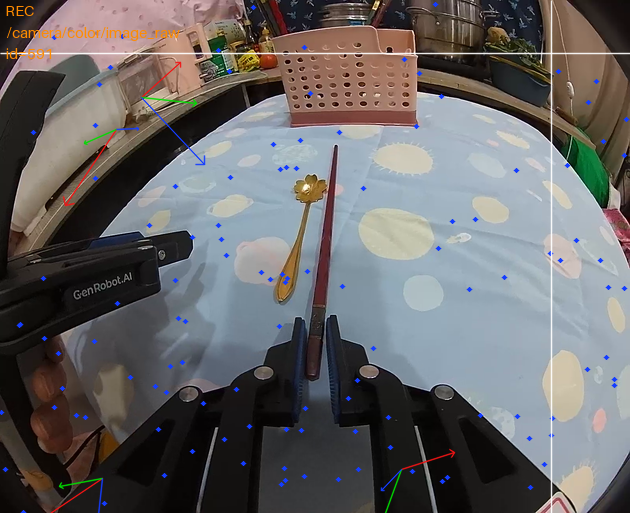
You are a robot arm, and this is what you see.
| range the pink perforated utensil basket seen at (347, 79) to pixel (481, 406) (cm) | 34.6 |
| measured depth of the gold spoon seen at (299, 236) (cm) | 17.4 |
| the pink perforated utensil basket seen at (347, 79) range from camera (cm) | 24.3 |
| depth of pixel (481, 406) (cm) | 8.5 |
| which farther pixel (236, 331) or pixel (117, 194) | pixel (117, 194) |
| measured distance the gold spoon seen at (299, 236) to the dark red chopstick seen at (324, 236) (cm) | 1.9 |
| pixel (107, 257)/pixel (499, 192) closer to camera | pixel (107, 257) |
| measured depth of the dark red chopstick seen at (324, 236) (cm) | 16.8 |
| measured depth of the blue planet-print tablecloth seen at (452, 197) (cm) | 17.8 |
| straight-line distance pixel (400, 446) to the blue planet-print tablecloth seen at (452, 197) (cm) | 19.1 |
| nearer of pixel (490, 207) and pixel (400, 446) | pixel (400, 446) |
